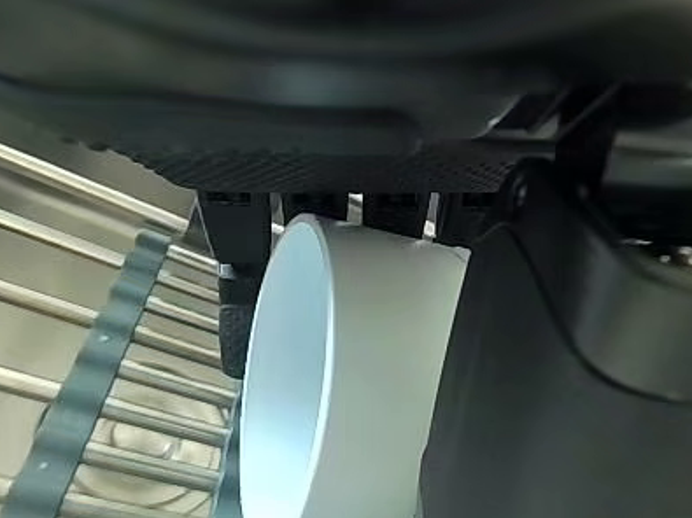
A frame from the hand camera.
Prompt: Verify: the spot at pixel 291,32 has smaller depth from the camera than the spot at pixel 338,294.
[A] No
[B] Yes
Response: B

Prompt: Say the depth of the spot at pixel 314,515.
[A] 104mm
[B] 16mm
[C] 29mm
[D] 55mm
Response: A

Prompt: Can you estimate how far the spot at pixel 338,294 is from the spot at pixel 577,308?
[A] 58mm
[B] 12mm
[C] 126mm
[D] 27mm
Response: A

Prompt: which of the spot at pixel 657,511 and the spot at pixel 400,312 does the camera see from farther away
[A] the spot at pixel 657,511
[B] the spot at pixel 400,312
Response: B

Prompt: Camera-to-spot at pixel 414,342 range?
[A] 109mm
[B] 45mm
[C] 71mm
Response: A

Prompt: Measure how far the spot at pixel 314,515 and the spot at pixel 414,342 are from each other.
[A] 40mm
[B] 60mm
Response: A

